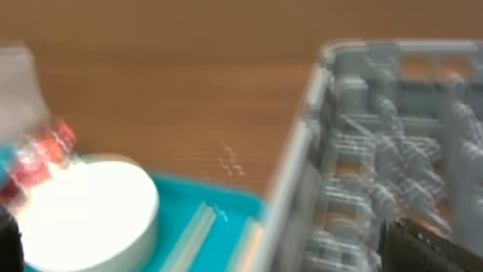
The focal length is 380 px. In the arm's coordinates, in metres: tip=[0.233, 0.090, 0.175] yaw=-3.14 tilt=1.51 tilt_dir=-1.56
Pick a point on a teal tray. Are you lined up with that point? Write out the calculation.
Teal tray: at (236, 205)
Spot straight below the gripper: below the image
Error right in the image: about 0.003 m
Error up in the image: about 0.194 m
Image right, in the arm's axes = (cos(yaw), sin(yaw)) = (cos(-3.14), sin(-3.14)) = (-1.000, -0.002)
Image up, in the arm's axes = (-sin(yaw), cos(yaw)) = (0.002, -1.000)
Move = error right * image right + error up * image up = 0.003 * (-1.000, -0.002) + 0.194 * (0.002, -1.000) = (-0.003, -0.194) m
New position = tip + move = (0.233, 0.090) + (-0.003, -0.194) = (0.230, -0.104) m
Distance to move = sqrt((-0.003)^2 + (-0.194)^2) = 0.194 m
Lined up (within 0.02 m)? 0.194 >= 0.02, so no
